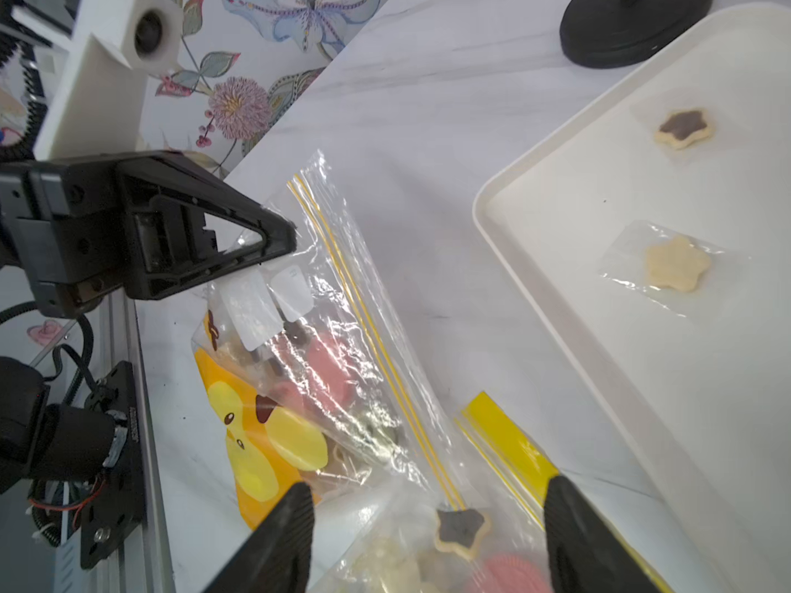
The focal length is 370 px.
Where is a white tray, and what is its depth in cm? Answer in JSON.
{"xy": [786, 410], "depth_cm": 16.3}
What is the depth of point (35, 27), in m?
0.151
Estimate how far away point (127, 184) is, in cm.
17.0
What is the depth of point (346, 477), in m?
0.209
